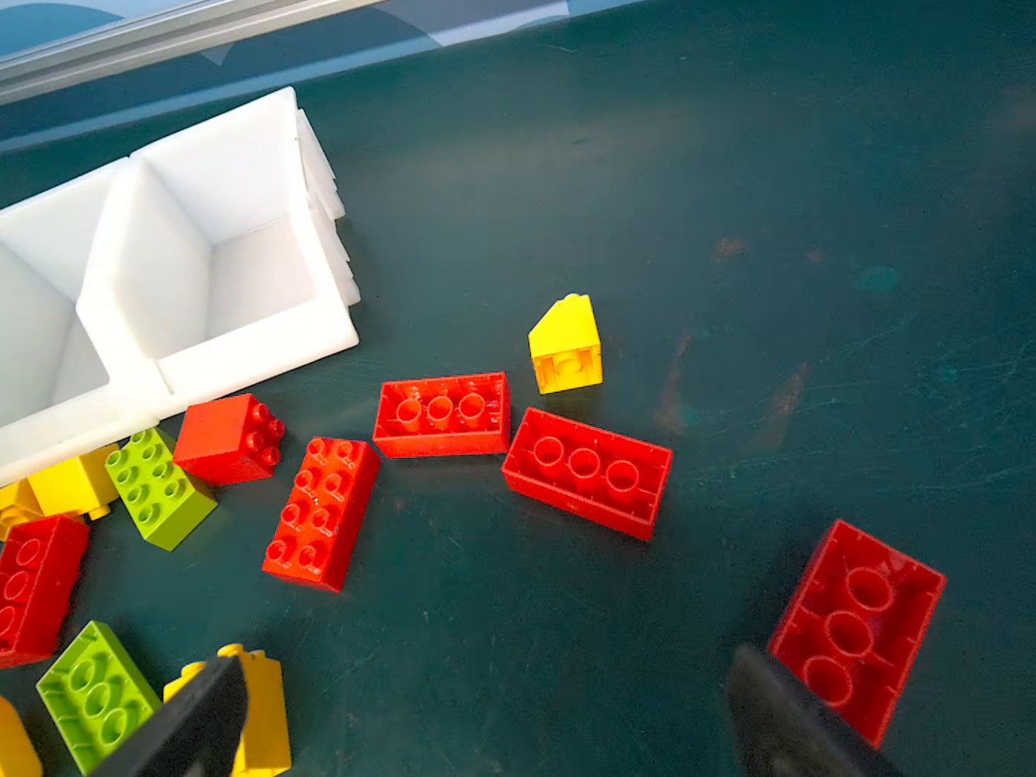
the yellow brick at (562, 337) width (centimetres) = 3
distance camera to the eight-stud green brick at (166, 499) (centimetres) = 26
